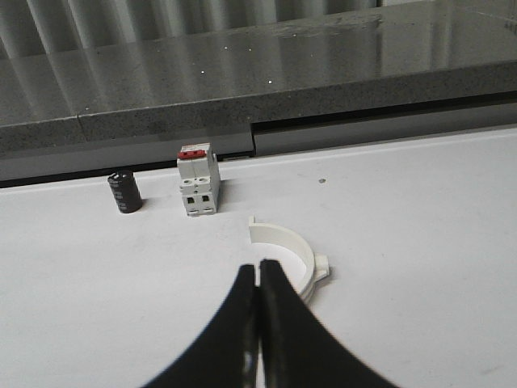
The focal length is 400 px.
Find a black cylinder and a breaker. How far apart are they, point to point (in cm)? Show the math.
Black cylinder: pixel (123, 183), depth ≈ 47.8 cm
Breaker: pixel (198, 167), depth ≈ 45.5 cm
Offset in the image plane ≈ 9.5 cm
Depth offset = 47.8 - 45.5 = 2.3 cm
Distance = √(offset in the image plane² + depth offset²) = √(9.5² + 2.3²) = 9.8 cm
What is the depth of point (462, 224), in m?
0.393
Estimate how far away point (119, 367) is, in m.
0.302
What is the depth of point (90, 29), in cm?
106.7
